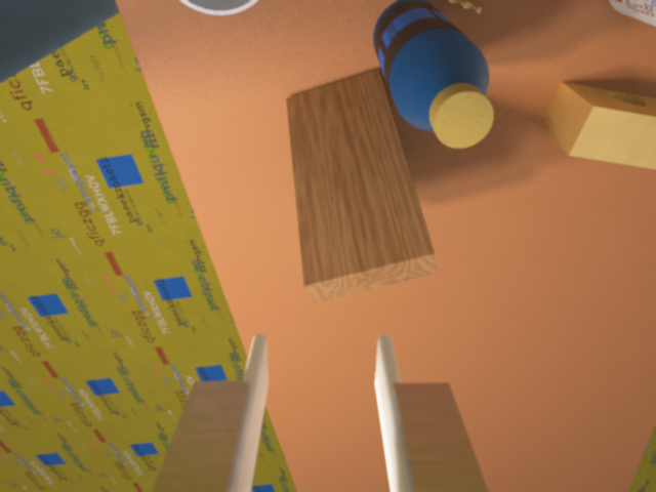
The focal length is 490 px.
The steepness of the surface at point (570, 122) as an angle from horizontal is 90°.
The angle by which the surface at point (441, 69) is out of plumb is 23°.
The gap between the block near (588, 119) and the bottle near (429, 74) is 0.111 meters.
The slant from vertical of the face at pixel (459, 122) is 90°.
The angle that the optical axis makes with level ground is 54°.
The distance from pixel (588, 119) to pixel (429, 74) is 0.183 meters.
